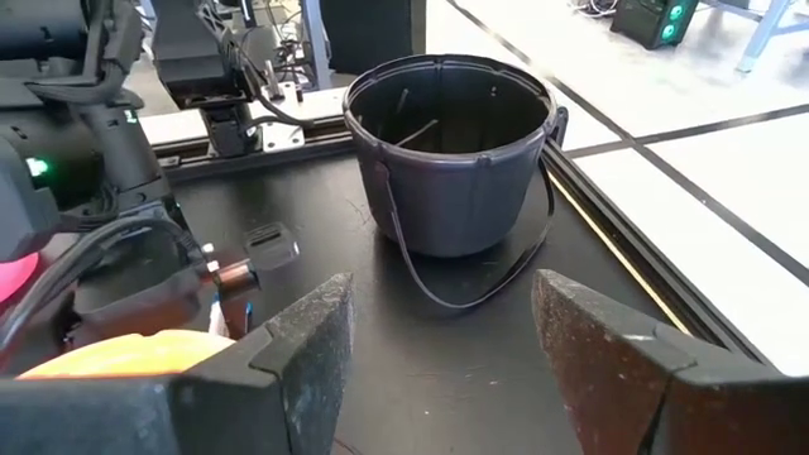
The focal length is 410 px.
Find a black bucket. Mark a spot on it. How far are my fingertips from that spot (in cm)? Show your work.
Where the fingertips would meet: at (442, 294), depth ≈ 10.9 cm
Black bucket: at (450, 114), depth ≈ 42.6 cm
Forward = object depth − fingertip depth = 42.6 − 10.9 = 31.7 cm
Right of the fingertips ≈ 4.0 cm
Down from the fingertips ≈ -13.3 cm
Straight-line distance = √(forward² + right² + down²) = √(31.7² + 4.0² + (-13.3)²) = 34.6 cm
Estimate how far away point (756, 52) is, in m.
2.550
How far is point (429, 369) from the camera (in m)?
0.314
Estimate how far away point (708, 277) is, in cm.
140.7
